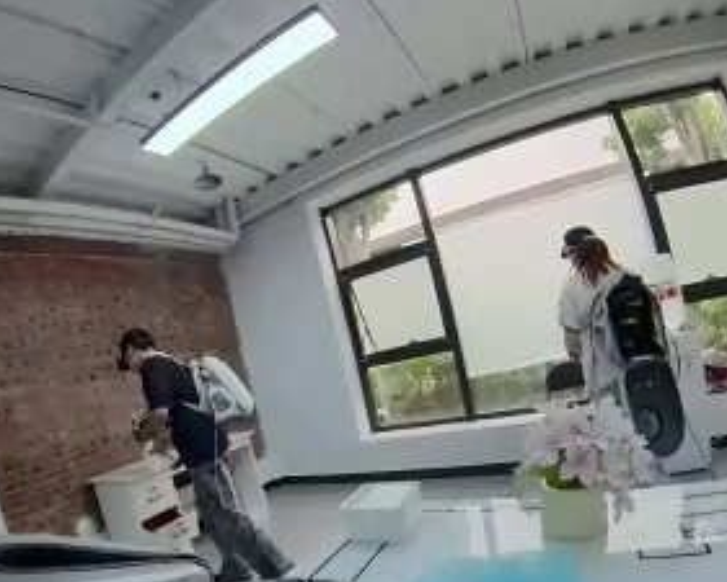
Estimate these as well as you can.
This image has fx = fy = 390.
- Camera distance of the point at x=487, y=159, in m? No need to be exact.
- 3.3 metres
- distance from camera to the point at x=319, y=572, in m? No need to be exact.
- 0.5 metres
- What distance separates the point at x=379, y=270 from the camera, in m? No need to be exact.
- 3.6 metres
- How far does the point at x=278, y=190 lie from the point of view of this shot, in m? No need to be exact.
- 3.6 metres
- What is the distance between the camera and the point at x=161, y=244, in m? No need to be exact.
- 3.2 metres
